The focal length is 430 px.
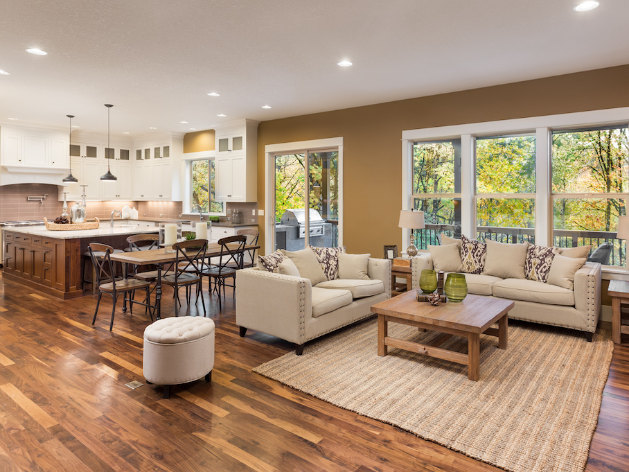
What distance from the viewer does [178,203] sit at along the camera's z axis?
9.54 meters

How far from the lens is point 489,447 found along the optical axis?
225 centimetres

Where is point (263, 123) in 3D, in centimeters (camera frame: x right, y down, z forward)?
(-92, -204, 777)

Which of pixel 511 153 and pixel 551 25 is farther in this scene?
pixel 511 153

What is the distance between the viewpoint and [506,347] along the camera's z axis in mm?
3744

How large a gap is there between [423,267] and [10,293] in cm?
568

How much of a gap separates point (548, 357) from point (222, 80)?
4.54 meters

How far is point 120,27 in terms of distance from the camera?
3620 millimetres

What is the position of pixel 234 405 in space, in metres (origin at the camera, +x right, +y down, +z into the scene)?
(-0.51, 1.09, 2.75)

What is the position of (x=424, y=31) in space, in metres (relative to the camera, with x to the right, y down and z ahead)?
(0.94, -1.74, 3.62)

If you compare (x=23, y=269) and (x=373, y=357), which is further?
(x=23, y=269)

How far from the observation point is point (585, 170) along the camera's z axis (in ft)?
16.1

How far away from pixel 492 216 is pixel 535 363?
255 cm

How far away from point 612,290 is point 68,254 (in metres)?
6.37

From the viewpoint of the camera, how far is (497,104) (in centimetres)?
529

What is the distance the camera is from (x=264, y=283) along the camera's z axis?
12.5 ft

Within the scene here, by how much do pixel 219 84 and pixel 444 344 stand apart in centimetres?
401

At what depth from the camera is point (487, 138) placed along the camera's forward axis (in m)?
5.56

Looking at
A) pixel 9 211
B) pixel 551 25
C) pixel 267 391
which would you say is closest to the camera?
pixel 267 391

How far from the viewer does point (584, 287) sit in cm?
397

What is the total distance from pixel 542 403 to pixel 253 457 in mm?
1869

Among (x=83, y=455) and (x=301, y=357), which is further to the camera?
(x=301, y=357)

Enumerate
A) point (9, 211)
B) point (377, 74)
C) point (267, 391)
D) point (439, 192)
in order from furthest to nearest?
1. point (9, 211)
2. point (439, 192)
3. point (377, 74)
4. point (267, 391)
